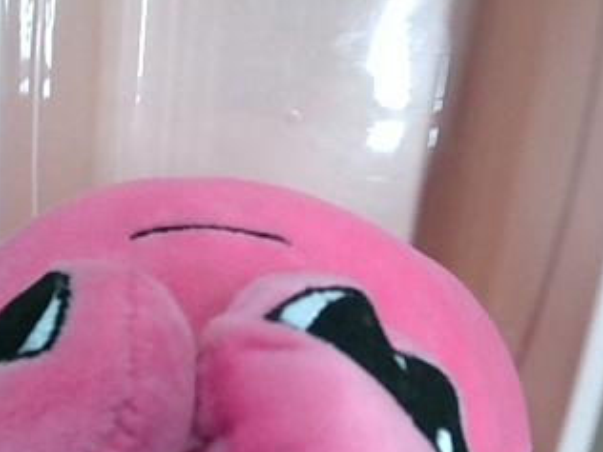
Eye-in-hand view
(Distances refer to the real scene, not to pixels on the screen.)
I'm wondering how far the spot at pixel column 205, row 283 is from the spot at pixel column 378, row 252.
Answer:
4.8 cm
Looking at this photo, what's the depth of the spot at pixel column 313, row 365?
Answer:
11.3 cm
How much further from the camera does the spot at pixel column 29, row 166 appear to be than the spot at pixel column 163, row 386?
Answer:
24.2 cm
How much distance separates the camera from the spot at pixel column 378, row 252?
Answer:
17.4 cm
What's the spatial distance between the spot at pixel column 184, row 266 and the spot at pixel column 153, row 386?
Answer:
4.7 cm
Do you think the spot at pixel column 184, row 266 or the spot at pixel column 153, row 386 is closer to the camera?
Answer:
The spot at pixel column 153, row 386
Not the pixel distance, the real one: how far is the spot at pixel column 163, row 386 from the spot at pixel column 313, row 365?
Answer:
2.4 cm
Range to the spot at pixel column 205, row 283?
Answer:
14.3 cm
